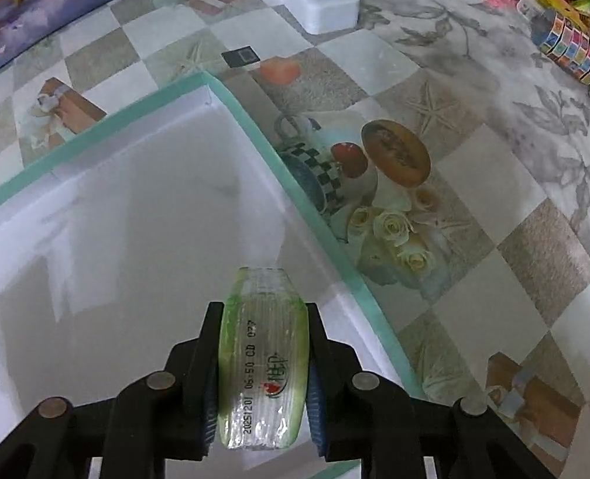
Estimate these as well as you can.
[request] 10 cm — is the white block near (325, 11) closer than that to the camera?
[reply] nope
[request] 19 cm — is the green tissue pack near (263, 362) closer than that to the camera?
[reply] yep
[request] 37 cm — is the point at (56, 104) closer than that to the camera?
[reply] yep
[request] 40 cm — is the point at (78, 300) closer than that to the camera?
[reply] yep
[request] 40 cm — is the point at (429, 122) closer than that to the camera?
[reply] yep
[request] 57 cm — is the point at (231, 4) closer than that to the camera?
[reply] yep
